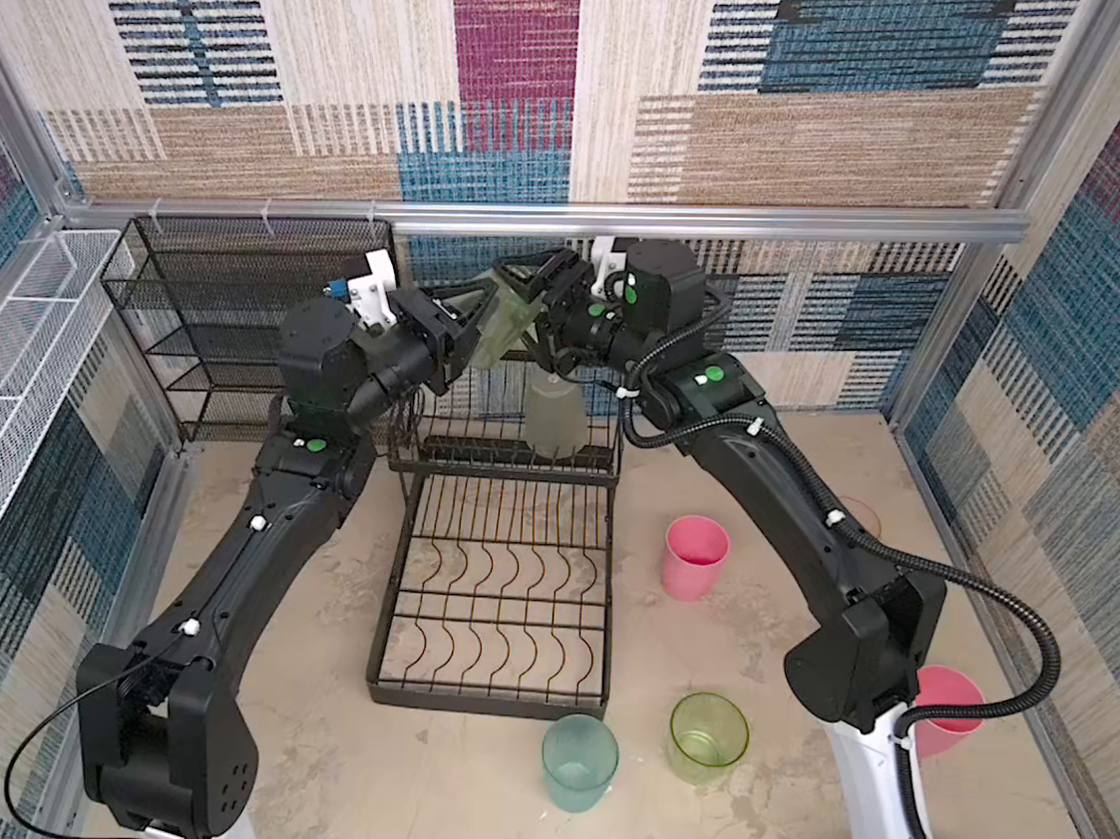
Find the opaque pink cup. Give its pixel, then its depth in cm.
(693, 562), 93.4 cm
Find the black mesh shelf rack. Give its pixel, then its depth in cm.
(196, 304), 108.5 cm
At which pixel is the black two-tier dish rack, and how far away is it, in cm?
(498, 584), 101.5 cm
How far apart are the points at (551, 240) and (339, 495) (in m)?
0.572
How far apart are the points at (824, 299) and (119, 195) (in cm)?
97.4
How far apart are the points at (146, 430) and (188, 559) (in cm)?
25.2
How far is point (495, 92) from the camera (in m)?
0.865
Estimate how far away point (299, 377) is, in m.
0.582
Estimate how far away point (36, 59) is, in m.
0.827
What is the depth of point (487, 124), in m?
0.894
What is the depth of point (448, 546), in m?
1.065
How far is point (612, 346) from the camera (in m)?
0.692
